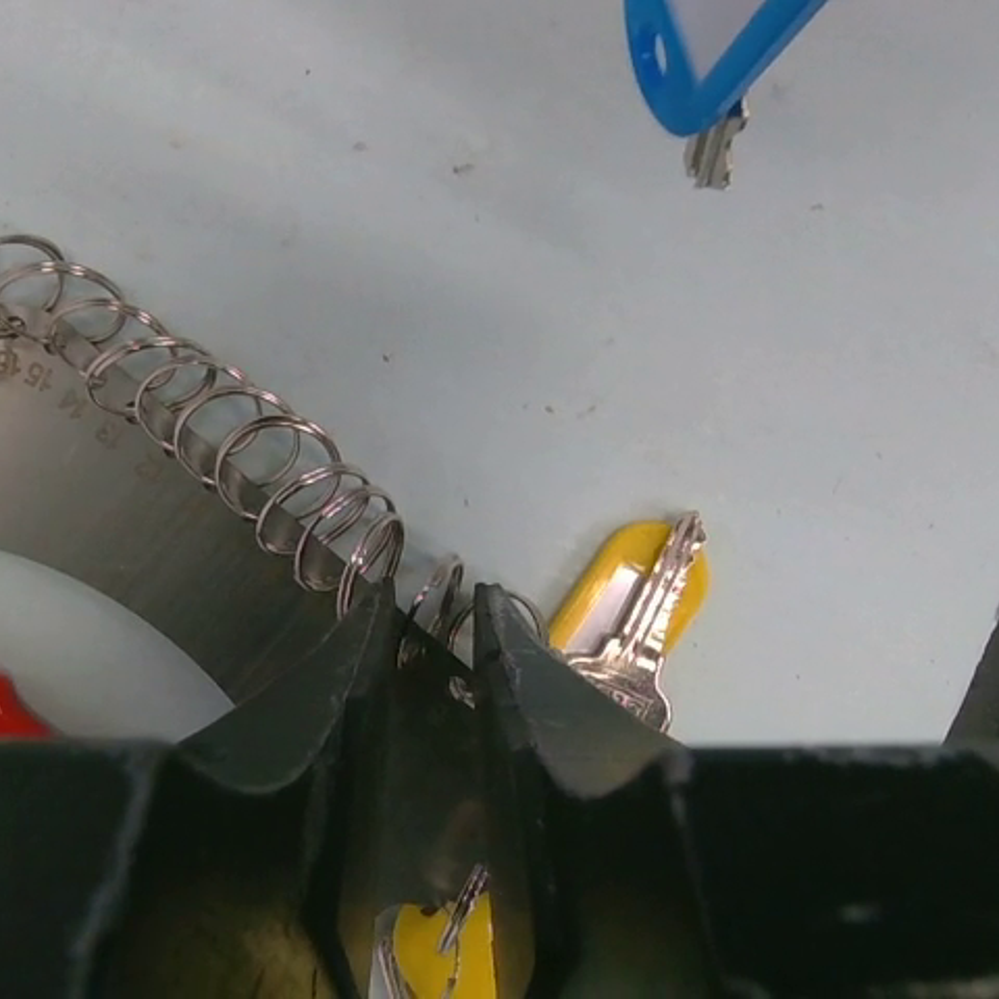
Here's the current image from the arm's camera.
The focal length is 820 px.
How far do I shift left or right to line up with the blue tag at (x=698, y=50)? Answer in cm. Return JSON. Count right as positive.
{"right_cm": 2.9}
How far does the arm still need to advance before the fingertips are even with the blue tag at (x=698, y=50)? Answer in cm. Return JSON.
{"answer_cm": 1.0}
